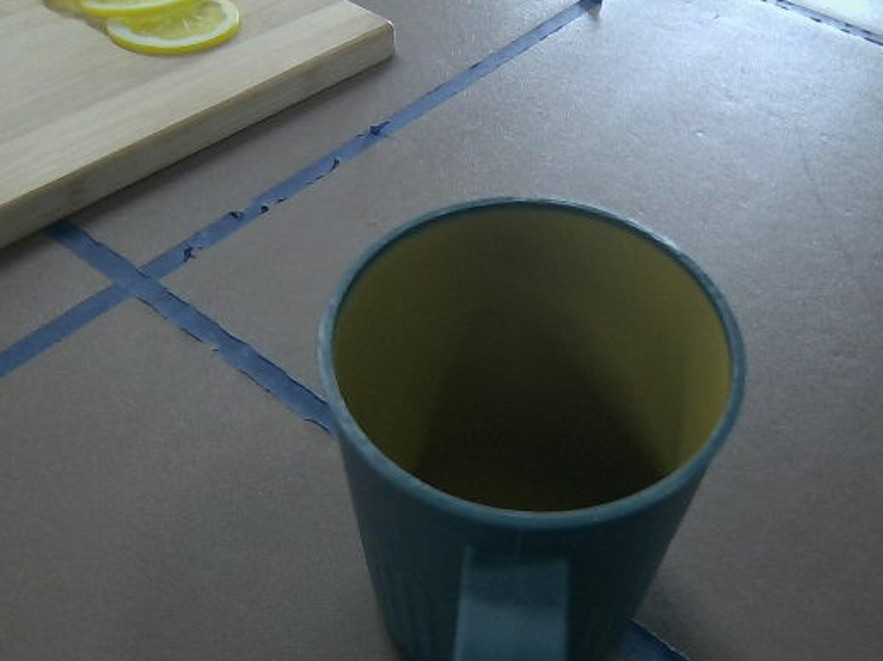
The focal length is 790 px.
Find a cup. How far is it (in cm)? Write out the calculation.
Pixel: (534, 365)
Edges: (390, 633), (609, 213)
Apparent size = √((609 - 390)² + (633 - 213)²) = 474 px
Physical size ≈ 11.5 cm
Depth = focal length · physical size / apparent size = 790 · 11.5 / 474 = 19.2 cm
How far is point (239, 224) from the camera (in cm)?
30.8
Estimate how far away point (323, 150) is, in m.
0.34
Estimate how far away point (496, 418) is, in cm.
22.2
